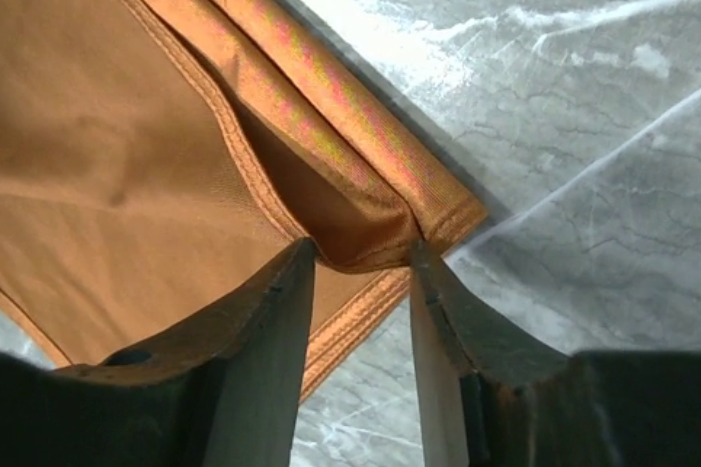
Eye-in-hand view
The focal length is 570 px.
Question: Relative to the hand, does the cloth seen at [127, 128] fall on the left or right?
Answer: left

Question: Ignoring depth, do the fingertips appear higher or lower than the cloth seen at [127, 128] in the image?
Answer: lower

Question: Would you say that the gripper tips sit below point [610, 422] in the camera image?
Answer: no

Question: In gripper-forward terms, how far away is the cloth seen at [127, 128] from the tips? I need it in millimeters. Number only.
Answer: 67

